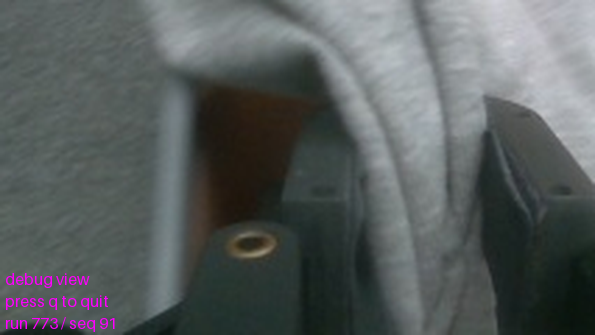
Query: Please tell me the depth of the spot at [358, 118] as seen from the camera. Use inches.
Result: approximately 3.7 in
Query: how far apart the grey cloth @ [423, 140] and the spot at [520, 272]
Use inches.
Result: approximately 1.0 in
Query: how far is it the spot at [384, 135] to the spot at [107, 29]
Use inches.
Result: approximately 36.8 in
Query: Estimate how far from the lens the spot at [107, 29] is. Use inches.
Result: approximately 37.5 in
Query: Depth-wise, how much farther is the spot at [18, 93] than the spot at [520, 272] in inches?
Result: approximately 33.1 in
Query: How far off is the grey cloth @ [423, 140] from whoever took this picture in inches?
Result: approximately 3.6 in
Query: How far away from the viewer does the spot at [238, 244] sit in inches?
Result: approximately 2.8 in
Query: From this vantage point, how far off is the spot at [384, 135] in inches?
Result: approximately 3.7 in
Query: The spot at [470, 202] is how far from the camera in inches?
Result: approximately 3.7 in
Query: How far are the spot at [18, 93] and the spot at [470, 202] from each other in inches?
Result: approximately 36.9 in
